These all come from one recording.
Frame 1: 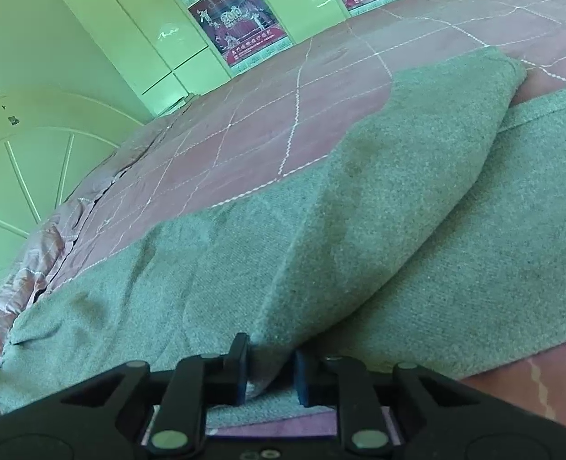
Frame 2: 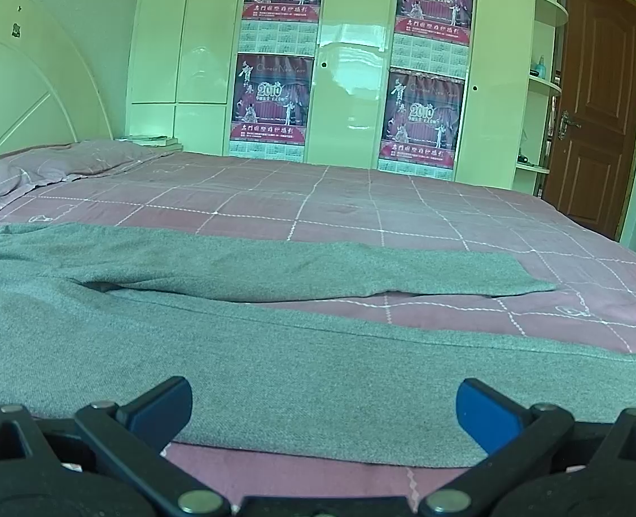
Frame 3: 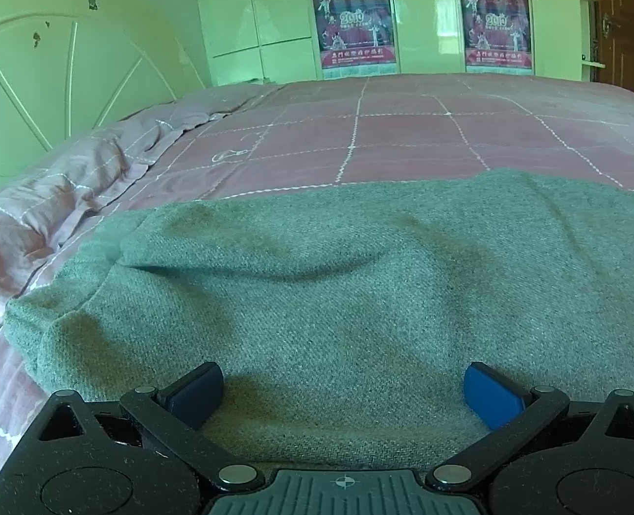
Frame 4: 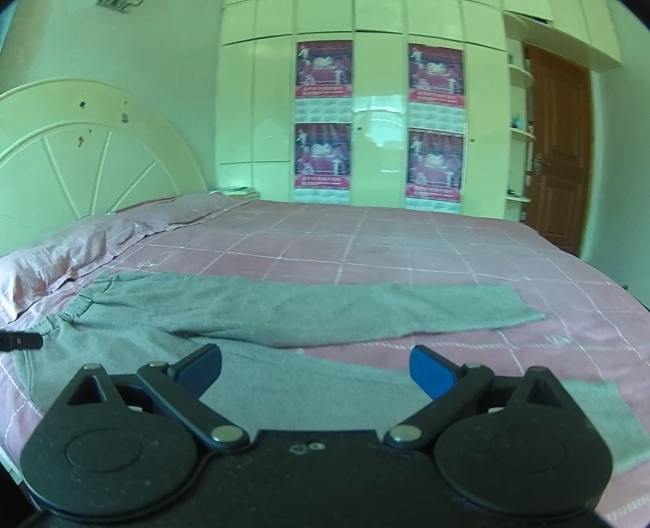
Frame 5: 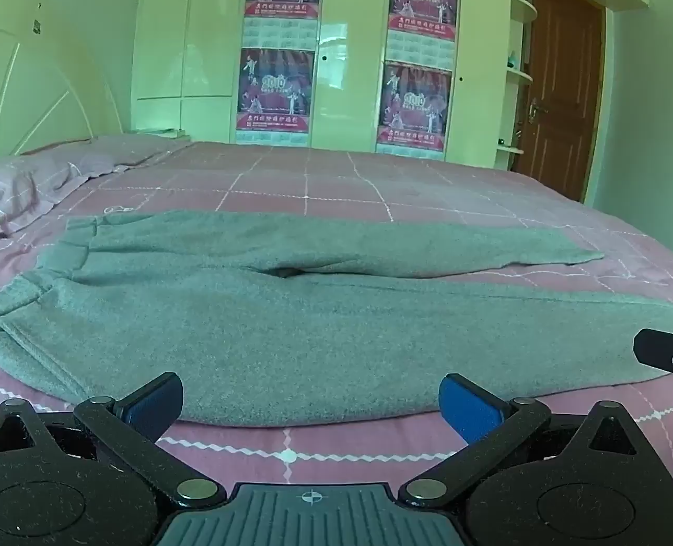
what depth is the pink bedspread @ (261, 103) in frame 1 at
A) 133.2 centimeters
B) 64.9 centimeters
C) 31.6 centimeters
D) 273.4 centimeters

B)

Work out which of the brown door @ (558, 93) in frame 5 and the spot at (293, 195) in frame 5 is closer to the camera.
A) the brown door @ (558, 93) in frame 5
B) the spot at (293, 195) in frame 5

B)

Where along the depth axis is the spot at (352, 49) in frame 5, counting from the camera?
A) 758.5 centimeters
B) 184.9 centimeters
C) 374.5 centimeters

B)

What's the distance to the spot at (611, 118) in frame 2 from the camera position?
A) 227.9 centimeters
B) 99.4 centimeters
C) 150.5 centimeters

A)

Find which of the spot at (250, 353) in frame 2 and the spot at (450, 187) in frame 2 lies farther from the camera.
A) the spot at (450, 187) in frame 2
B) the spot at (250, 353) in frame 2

A)

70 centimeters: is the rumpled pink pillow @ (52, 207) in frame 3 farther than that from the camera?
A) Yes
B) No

B)

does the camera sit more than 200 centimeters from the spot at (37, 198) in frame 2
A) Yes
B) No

B)

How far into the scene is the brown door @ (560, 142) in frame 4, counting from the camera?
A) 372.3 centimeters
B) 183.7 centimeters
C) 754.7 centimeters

B)

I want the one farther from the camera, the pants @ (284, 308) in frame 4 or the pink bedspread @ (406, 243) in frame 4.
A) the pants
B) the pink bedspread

B)

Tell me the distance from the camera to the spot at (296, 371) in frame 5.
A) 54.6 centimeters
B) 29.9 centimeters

B)

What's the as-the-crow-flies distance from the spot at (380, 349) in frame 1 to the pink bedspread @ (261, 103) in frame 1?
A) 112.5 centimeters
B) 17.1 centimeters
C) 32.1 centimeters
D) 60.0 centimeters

D)

